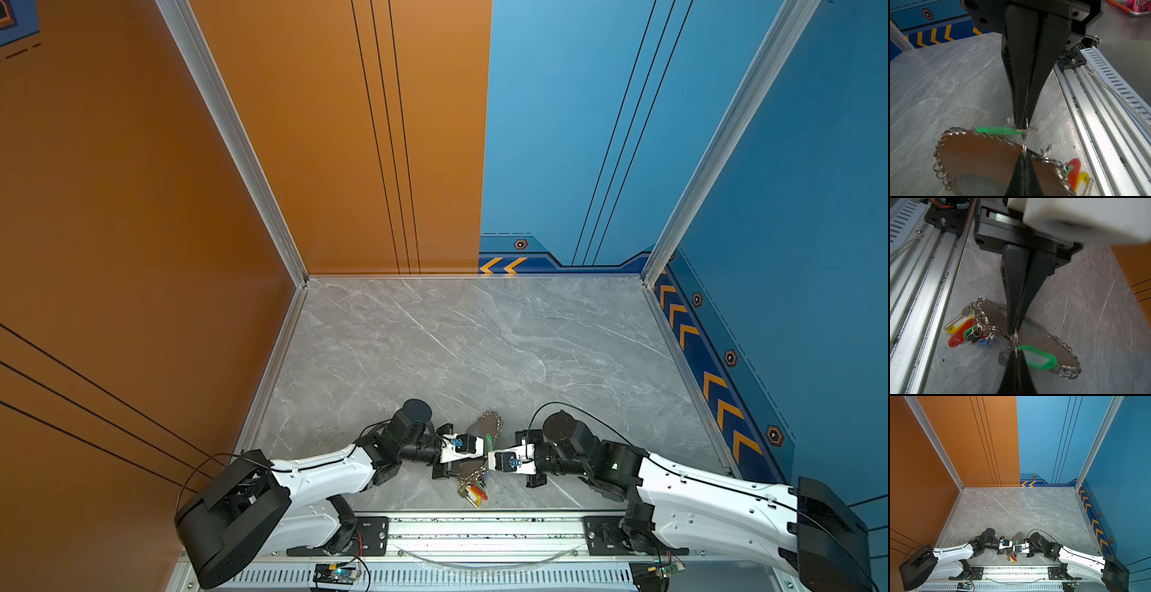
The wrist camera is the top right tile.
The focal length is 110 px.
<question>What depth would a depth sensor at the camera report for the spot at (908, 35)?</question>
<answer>Roughly 602 millimeters</answer>
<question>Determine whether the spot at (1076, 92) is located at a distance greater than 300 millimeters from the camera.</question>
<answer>No</answer>
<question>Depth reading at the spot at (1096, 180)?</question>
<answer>Roughly 147 millimeters</answer>
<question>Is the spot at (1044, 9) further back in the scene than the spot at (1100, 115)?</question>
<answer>No</answer>
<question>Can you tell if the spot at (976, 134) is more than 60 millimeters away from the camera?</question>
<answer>Yes</answer>
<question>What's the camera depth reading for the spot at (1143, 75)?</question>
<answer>Roughly 226 millimeters</answer>
